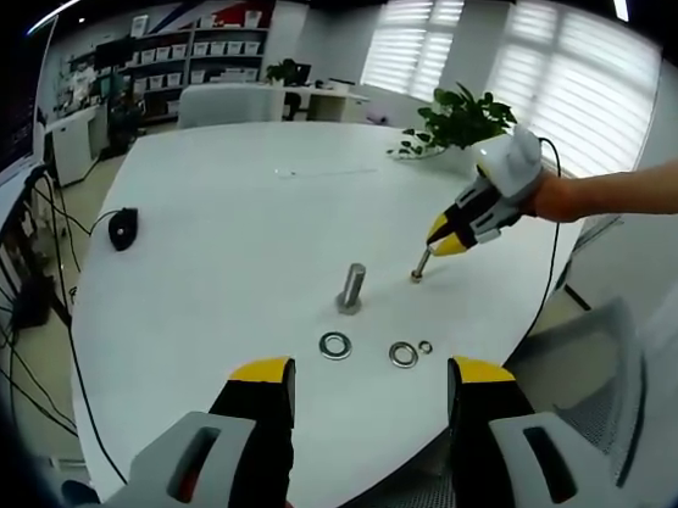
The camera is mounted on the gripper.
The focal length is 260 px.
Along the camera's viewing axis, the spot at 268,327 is 28.7 centimetres out.
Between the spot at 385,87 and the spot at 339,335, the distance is 372.3 centimetres.
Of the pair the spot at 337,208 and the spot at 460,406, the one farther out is the spot at 337,208.
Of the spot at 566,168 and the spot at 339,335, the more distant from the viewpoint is the spot at 566,168.
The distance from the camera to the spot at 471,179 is 92.2 centimetres.
